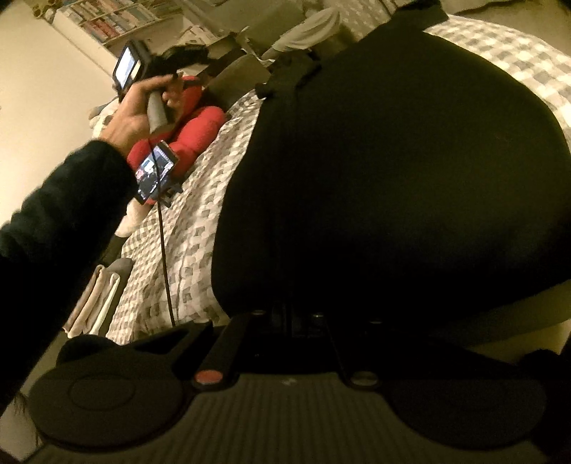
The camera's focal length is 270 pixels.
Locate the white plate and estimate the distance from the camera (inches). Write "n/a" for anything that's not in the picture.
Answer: n/a
